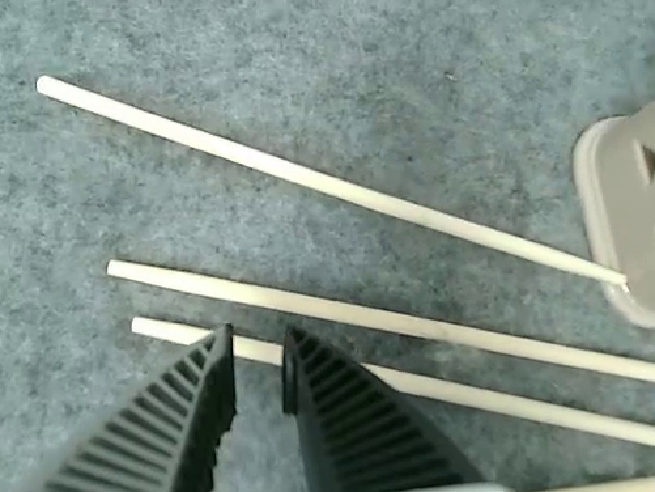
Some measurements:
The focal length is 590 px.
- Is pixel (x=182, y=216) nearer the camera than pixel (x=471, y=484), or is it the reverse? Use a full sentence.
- Looking at pixel (x=182, y=216) and pixel (x=471, y=484), the camera sits closer to pixel (x=471, y=484).
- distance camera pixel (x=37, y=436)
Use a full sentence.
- The distance from the camera to pixel (x=37, y=436) comes out to 150 millimeters.
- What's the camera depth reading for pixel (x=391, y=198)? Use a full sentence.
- Looking through the camera, pixel (x=391, y=198) is about 175 millimeters away.
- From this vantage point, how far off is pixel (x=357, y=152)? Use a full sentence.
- The depth of pixel (x=357, y=152) is 179 millimeters.
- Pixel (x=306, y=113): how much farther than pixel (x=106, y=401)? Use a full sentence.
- Along the depth axis, pixel (x=306, y=113) lies beyond pixel (x=106, y=401) by 25 millimeters.
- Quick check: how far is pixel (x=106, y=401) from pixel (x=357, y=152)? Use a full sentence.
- The estimated distance from pixel (x=357, y=152) to pixel (x=106, y=401) is 100 millimeters.
